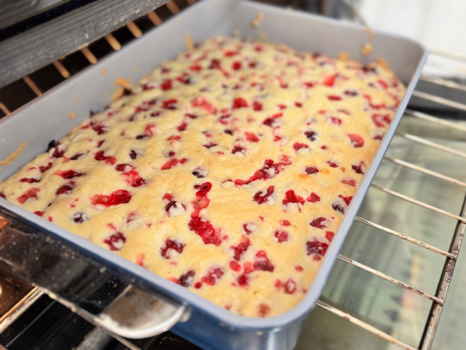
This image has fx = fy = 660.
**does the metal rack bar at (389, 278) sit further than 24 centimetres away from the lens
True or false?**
True

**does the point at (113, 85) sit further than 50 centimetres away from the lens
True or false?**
True

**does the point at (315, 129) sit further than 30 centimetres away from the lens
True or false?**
True

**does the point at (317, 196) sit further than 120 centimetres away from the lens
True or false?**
False

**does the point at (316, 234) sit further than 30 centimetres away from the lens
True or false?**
True

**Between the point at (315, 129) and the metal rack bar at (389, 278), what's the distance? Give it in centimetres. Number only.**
16.4

